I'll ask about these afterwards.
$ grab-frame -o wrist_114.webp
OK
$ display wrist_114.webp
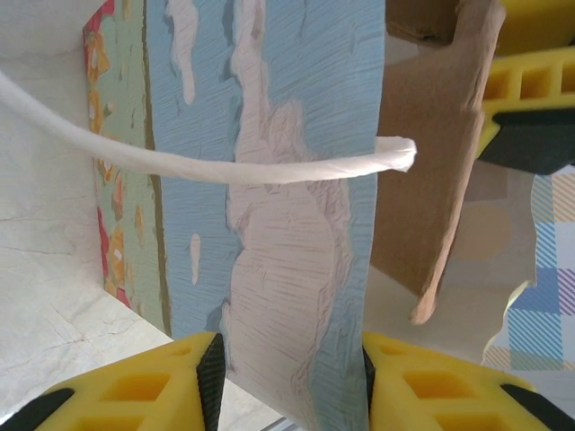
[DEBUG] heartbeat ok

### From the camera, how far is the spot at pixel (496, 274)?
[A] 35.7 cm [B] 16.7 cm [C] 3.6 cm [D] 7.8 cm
B

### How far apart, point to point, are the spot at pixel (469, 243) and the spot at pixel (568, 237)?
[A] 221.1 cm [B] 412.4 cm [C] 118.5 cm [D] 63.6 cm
D

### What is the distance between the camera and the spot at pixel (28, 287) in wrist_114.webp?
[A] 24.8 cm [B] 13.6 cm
A

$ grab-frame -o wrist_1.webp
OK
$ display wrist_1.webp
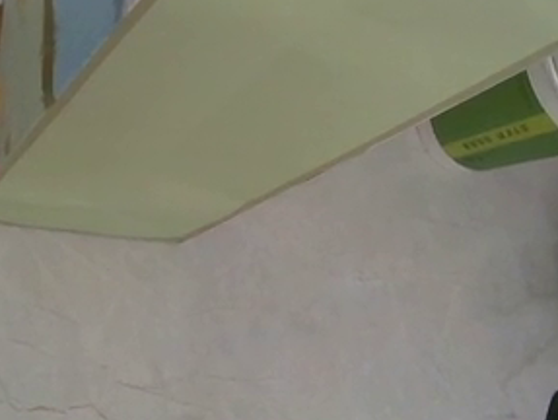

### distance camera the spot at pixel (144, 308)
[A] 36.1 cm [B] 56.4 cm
A

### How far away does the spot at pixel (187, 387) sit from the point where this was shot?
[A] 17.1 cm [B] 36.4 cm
B

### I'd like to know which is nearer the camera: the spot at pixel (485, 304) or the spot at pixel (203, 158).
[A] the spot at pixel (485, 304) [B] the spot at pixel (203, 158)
B

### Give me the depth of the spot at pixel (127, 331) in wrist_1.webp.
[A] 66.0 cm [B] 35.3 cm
B

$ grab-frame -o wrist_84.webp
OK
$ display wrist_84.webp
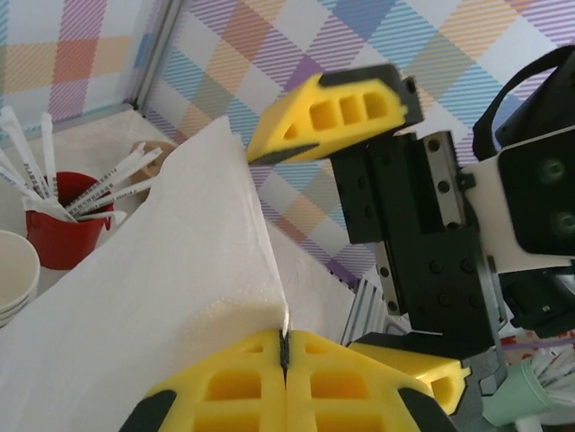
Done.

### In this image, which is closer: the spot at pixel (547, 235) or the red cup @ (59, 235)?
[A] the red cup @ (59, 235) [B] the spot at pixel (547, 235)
B

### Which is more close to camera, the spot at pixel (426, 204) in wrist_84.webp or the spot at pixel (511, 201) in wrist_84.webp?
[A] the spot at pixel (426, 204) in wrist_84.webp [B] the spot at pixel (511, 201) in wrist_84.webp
B

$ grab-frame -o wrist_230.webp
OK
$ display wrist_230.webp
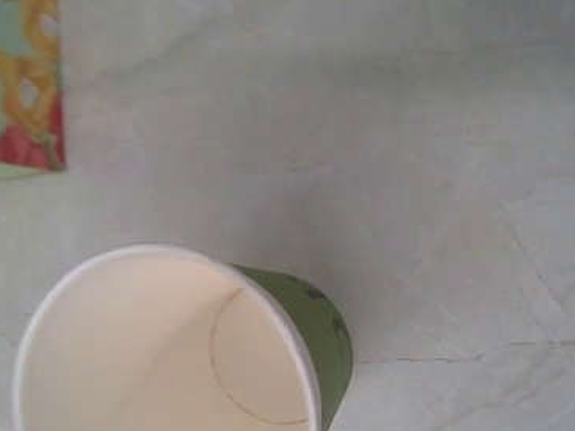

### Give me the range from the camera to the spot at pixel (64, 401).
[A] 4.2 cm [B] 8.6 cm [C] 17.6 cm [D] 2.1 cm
C

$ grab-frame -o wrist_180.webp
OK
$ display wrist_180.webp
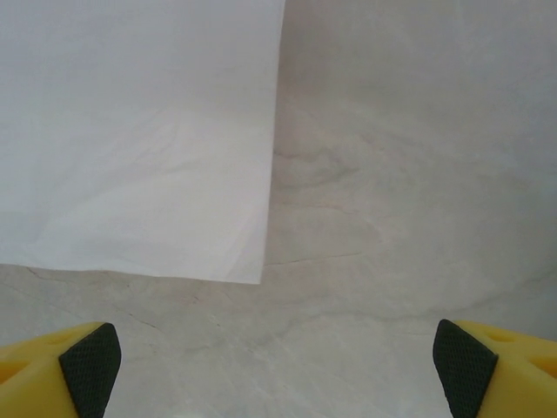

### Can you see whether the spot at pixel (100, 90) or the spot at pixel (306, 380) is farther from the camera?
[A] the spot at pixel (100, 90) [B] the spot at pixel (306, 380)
B

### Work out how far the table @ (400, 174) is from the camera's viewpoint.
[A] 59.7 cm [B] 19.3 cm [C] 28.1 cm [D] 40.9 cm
C

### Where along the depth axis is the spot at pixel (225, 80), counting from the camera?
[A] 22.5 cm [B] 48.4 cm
A

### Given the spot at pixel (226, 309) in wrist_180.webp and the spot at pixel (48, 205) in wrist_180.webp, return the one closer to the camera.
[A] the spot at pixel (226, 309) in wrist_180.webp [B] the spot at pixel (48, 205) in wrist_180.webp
B

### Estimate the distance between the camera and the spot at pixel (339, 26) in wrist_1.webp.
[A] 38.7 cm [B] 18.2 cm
B

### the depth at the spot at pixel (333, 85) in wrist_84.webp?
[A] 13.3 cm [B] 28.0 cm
A

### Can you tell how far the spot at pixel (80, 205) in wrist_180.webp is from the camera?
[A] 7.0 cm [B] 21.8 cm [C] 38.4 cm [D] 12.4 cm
B

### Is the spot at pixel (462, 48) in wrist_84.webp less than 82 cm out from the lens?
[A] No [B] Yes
B

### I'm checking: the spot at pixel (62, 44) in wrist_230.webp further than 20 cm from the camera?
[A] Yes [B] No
A

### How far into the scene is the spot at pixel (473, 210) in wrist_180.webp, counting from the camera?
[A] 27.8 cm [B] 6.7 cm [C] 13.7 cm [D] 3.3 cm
A

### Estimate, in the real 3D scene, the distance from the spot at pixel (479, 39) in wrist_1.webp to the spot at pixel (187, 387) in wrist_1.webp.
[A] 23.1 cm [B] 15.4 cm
A

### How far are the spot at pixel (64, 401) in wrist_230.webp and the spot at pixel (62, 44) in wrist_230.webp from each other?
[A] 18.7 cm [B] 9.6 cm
A

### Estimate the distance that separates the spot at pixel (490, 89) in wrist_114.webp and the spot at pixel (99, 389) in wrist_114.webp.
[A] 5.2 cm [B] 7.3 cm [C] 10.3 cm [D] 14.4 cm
D

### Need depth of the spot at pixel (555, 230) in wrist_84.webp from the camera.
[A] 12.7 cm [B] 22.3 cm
A

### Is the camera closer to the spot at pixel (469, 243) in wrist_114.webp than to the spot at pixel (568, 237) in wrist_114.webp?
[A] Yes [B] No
A

